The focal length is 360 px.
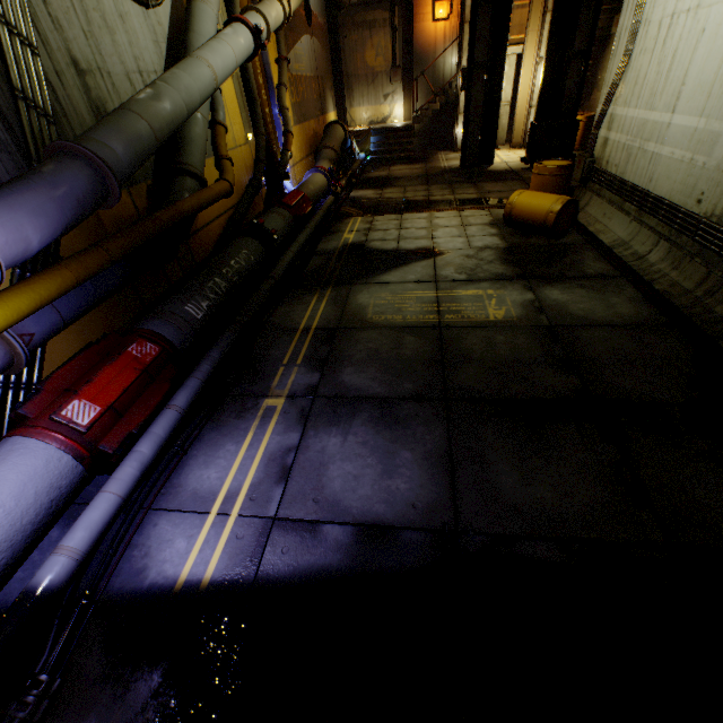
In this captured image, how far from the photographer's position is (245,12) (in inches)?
272

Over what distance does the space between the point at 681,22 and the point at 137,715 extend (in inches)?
400

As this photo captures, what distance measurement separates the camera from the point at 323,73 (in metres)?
16.1

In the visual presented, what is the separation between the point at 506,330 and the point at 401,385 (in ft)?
6.01

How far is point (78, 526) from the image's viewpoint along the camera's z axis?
2.81m

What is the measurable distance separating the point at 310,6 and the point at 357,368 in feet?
54.2

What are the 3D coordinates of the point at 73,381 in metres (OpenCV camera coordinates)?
(-2.80, 0.19, 3.52)

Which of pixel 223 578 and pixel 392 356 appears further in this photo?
pixel 392 356

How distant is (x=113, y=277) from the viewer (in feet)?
13.5

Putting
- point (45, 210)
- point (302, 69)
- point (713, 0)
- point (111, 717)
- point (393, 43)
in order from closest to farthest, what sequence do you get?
point (111, 717) < point (45, 210) < point (713, 0) < point (302, 69) < point (393, 43)

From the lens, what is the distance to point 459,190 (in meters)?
11.3

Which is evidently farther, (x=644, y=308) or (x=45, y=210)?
(x=644, y=308)

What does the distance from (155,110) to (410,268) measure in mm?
4443

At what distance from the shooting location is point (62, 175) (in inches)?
122

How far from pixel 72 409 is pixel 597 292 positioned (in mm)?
6810

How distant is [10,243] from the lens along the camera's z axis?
2.66 meters

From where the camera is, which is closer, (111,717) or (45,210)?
(111,717)

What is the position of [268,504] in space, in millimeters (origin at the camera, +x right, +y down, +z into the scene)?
(-818, 1254, 3172)

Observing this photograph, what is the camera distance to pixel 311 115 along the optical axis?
1424 centimetres

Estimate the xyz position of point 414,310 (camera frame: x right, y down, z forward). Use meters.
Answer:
(0.82, -0.80, 5.64)

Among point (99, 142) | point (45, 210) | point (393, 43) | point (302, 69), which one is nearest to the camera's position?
point (45, 210)

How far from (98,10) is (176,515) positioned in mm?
6460

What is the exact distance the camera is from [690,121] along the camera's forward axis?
534 cm
